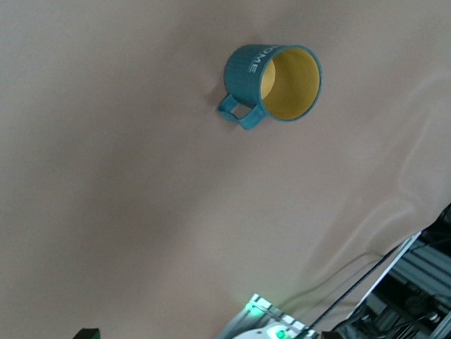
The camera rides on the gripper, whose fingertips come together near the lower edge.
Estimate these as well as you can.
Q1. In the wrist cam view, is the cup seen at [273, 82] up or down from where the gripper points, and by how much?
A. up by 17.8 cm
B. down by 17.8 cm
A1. A.

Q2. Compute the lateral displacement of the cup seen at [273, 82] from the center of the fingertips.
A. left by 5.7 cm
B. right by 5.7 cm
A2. B.

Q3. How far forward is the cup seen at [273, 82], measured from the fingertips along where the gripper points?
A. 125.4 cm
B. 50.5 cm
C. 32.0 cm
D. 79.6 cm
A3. C.

